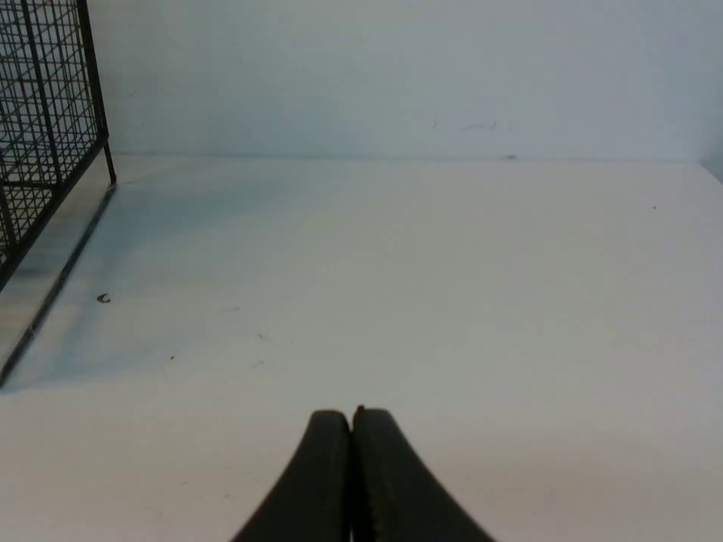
Judging by eye, the spot at pixel (142, 172) is 22.5 inches from the camera.
Judging by eye, the spot at pixel (633, 59) is 22.6 inches from the camera.
Judging by eye, the bare bench at (436, 301) is 16.8 inches from the camera.
Judging by eye, the spot at pixel (437, 143) is 24.1 inches from the camera.
Judging by eye, the spot at pixel (625, 343) is 15.8 inches from the camera.
Judging by eye, the spot at pixel (484, 295) is 17.1 inches from the camera.
